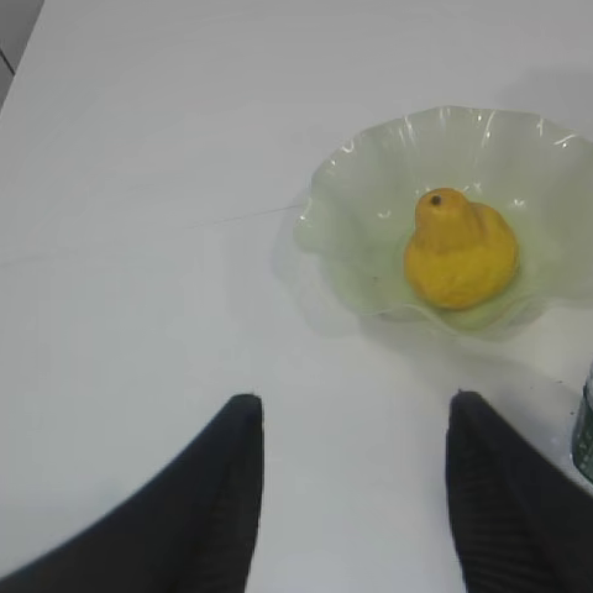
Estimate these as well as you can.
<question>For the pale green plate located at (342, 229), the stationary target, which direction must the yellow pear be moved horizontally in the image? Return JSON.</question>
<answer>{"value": "left"}</answer>
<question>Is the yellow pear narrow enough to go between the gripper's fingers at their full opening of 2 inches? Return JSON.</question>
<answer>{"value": false}</answer>
